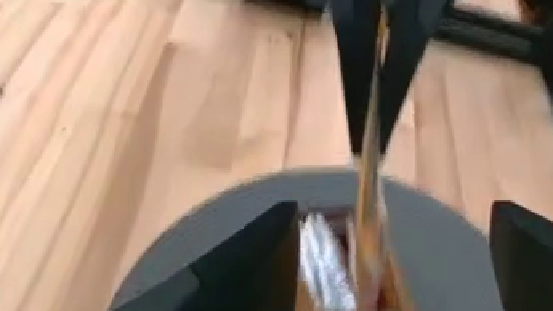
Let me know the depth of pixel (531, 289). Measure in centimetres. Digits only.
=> 8.2
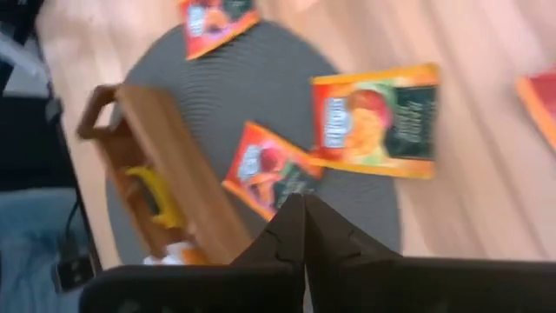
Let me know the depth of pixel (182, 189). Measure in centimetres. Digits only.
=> 22.9
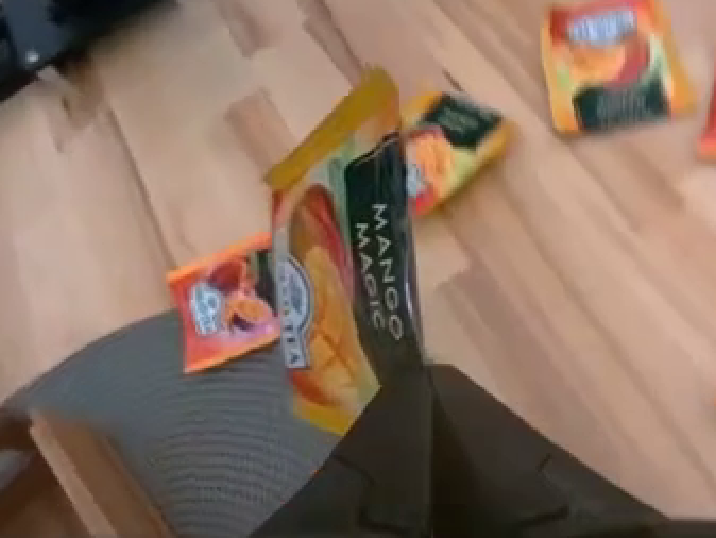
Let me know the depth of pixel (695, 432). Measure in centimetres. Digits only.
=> 27.3
